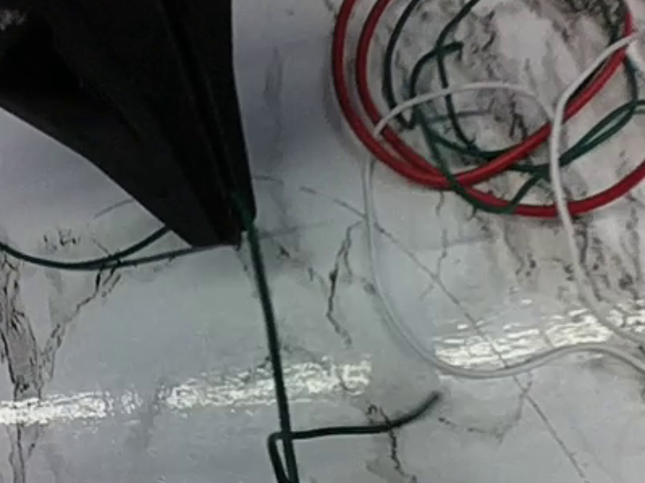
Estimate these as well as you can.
Question: What's the range from the camera to the surface at [416, 226]? Answer in centimetres.
Answer: I'd estimate 15.1 cm.

Question: How far back from the lens is the surface at [375, 467]? Answer in centimetres.
Answer: 13.7 cm from the camera.

Question: i need the depth for the surface at [194, 453]
Answer in centimetres.
Answer: 14.5 cm, roughly.

